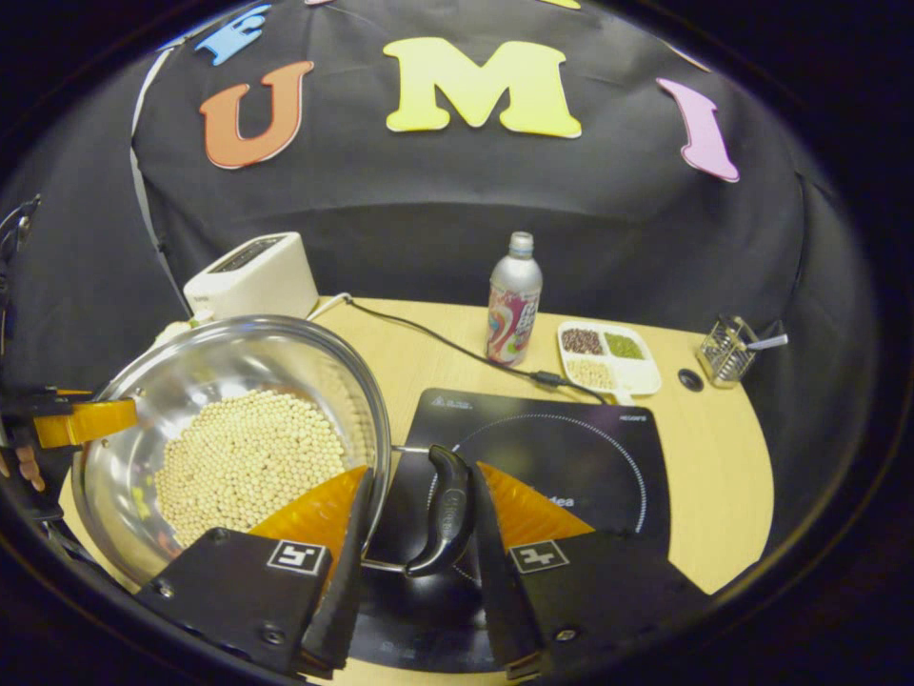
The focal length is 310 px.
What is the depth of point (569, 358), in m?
0.411
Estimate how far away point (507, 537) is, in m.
0.077
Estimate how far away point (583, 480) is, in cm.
22.6
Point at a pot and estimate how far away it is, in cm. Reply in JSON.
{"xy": [233, 372], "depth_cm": 24.2}
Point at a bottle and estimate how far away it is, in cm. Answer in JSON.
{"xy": [513, 300], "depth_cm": 35.9}
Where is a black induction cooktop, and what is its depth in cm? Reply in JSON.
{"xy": [575, 457], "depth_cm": 24.8}
